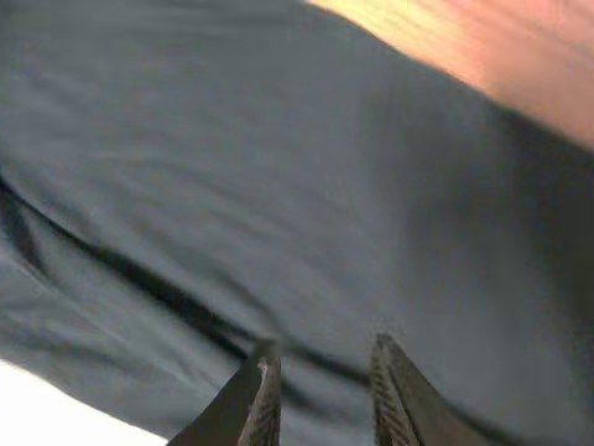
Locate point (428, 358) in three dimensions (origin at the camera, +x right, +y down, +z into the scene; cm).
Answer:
(7.2, 7.4, 21.4)

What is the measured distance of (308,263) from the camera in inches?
8.77

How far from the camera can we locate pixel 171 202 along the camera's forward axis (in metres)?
0.231

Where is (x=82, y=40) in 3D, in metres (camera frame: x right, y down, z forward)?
(-0.127, -0.108, 0.244)

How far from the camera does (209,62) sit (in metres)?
0.238

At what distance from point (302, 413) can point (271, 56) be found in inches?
7.93

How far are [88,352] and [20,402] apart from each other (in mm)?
42

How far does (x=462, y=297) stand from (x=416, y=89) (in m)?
0.122

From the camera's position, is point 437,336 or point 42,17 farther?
point 42,17

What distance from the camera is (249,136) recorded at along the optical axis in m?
0.232

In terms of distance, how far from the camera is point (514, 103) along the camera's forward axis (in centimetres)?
22.6

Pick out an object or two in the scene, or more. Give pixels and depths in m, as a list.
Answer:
- cloth (241, 186): 0.229 m

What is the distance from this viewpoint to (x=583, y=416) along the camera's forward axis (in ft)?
0.674

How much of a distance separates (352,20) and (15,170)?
213mm

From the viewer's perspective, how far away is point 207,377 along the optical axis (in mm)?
219

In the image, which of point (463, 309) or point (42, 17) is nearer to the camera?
point (463, 309)

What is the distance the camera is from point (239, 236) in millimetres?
226
